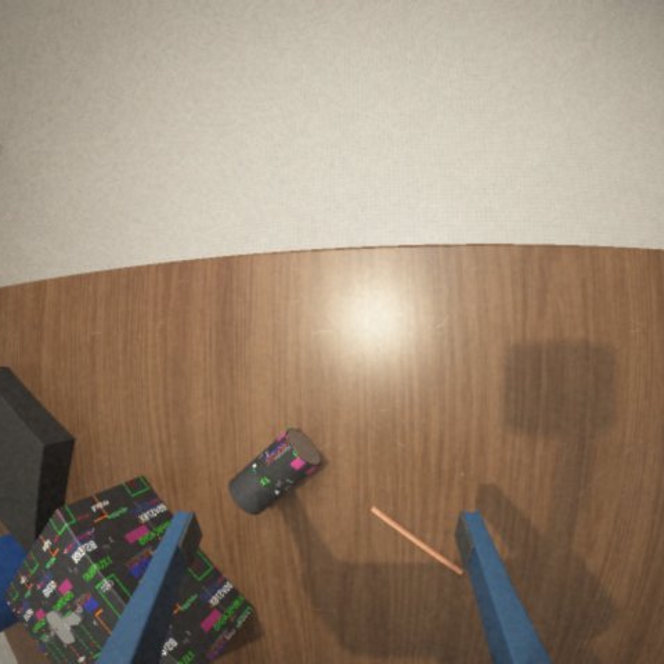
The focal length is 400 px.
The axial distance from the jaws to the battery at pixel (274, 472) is 0.052 m.
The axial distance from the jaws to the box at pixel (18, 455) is 0.084 m.
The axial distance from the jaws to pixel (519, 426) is 0.057 m.
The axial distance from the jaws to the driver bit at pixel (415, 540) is 0.041 m.
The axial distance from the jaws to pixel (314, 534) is 0.055 m.
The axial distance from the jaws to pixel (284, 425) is 0.084 m.
